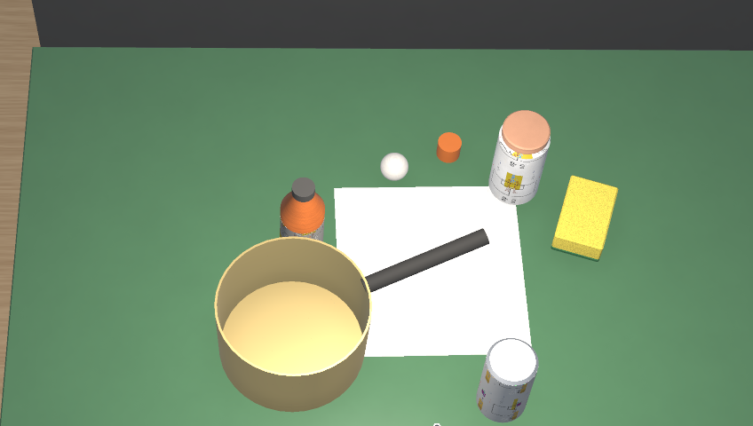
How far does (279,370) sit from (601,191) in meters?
0.519

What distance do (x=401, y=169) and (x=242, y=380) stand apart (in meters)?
0.397

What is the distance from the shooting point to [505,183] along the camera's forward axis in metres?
2.269

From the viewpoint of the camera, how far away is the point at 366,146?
92.59 inches

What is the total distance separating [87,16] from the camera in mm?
2513

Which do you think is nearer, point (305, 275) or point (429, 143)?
point (305, 275)

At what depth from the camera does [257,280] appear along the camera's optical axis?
7.212ft

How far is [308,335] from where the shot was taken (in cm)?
218.7

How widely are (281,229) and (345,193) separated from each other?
15.8cm

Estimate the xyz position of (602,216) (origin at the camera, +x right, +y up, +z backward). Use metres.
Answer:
(0.312, -0.006, -2.270)

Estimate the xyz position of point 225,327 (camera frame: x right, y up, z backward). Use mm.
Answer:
(-200, -152, -2186)

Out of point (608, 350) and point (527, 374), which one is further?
point (608, 350)

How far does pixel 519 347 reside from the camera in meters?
2.064

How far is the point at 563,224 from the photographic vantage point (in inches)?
88.96

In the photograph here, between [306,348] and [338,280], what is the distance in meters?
0.099

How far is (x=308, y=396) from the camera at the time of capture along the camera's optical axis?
209.4 cm

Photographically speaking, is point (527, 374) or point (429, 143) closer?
point (527, 374)
